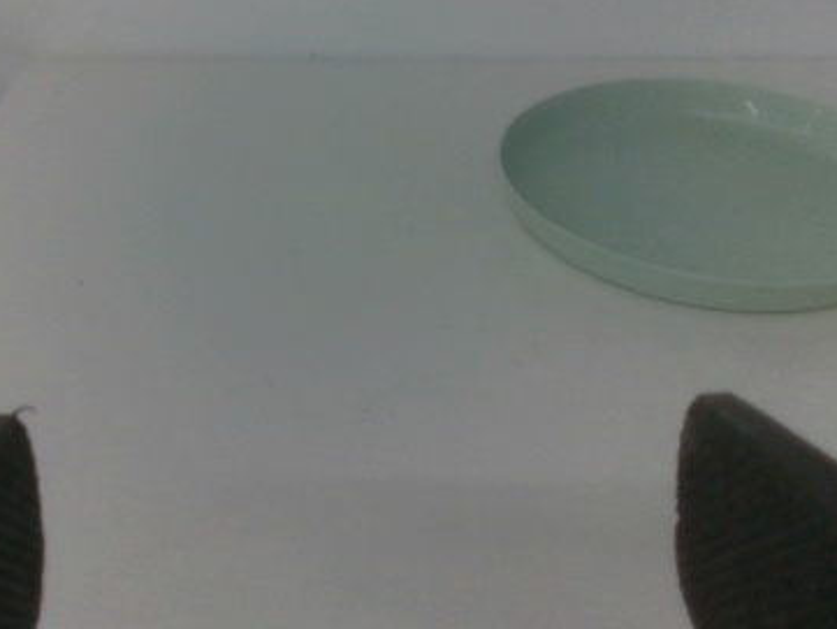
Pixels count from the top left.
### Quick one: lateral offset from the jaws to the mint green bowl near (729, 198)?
Right by 17.9 centimeters

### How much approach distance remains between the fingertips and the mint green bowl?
About 34.5 centimeters

